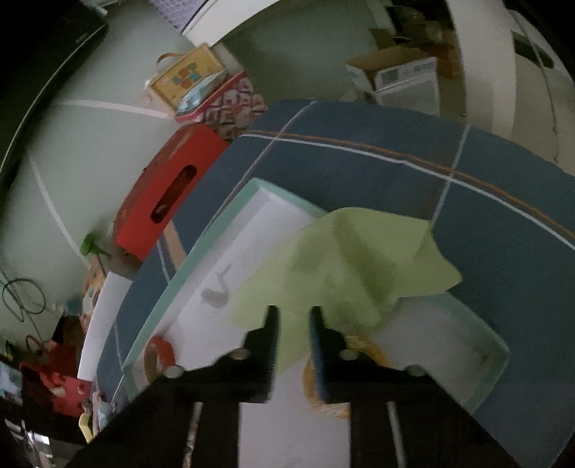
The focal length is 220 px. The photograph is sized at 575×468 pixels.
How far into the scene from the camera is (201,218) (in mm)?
278

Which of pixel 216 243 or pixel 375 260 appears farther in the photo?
pixel 216 243

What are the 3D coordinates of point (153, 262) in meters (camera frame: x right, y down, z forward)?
(-0.228, 0.014, 0.315)

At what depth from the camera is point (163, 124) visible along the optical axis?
20.42 inches

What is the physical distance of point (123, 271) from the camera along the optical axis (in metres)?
0.38

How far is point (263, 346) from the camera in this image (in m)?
0.08

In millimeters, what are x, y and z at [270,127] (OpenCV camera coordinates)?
(-32, -190, 293)

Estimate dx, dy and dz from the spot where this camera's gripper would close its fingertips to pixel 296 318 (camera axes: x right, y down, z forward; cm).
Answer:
(0.2, 0.7, 1.5)

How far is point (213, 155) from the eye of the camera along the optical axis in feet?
1.44

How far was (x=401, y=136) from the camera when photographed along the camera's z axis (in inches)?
6.55

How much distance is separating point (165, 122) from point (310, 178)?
0.62 meters

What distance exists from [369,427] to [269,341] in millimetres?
53

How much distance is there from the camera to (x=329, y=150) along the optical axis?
0.20 metres

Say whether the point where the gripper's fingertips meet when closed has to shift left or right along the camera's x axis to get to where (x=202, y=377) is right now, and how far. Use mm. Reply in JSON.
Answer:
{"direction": "left", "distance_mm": 33}

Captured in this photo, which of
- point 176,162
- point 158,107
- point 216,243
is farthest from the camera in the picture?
point 158,107

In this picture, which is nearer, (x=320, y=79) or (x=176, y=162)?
(x=176, y=162)

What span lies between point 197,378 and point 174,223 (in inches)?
12.57

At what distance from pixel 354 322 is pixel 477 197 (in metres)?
0.12

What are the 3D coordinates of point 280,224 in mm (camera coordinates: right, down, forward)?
(-10, -26, 194)

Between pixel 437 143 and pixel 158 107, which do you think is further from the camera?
pixel 158 107

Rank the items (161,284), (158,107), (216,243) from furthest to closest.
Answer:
(158,107)
(161,284)
(216,243)

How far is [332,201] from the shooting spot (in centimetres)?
17.3

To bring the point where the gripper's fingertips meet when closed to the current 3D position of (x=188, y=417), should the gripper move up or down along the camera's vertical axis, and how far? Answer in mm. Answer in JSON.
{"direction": "down", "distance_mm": 19}

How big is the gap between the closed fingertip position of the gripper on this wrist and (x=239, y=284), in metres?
0.08

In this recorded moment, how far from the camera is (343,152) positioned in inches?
7.54

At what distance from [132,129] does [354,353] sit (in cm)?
75.8

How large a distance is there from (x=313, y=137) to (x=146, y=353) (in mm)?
319
